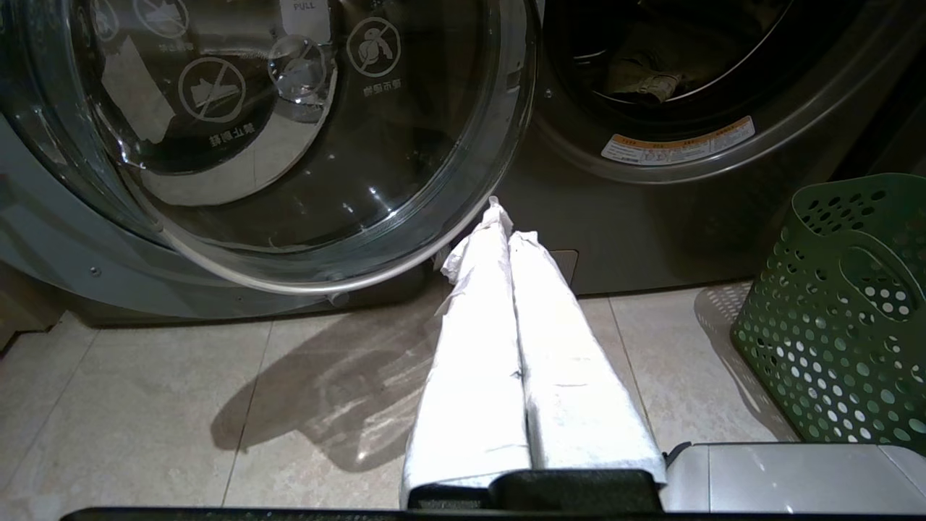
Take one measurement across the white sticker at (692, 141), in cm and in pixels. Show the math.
Actual size ≈ 23.4 cm
Edge pixels: (601, 155), (754, 133)
Size in pixels = √((754 − 601)² + (155 − 133)²) = 155 px
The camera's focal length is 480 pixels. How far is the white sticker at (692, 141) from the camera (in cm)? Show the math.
Distance from the camera = focal length × actual size ÷ size in pixels = 480 × 23.4 ÷ 155 = 72.5 cm
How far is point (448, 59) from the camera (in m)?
0.61
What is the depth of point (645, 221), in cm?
81.7
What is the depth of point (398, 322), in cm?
93.8
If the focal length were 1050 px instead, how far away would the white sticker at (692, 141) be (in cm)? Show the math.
Distance from the camera = focal length × actual size ÷ size in pixels = 1050 × 23.4 ÷ 155 = 158.5 cm
